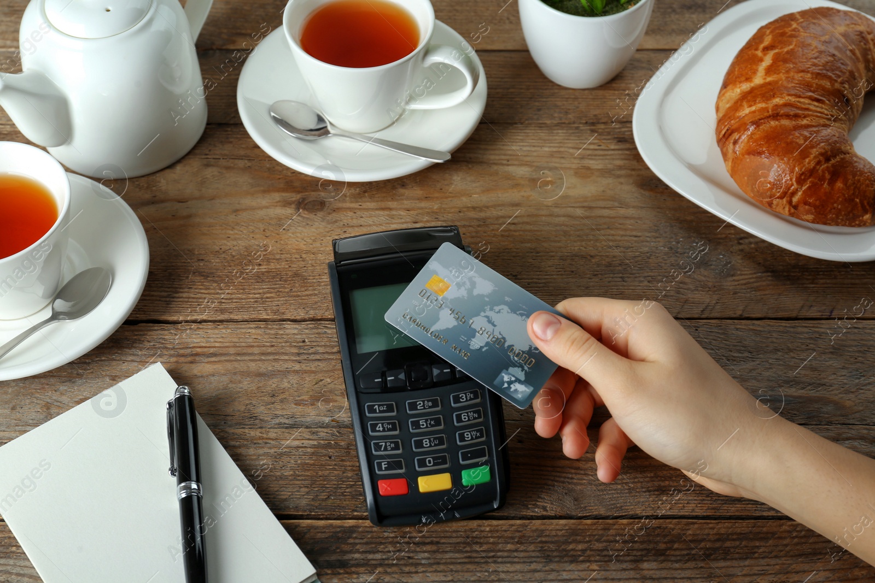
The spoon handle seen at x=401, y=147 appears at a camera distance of 52.3 cm.
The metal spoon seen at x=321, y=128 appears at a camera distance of 53.6 cm.
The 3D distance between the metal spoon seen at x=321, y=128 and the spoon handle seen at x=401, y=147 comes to 5.6 cm.
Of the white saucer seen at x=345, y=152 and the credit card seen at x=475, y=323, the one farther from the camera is the white saucer.
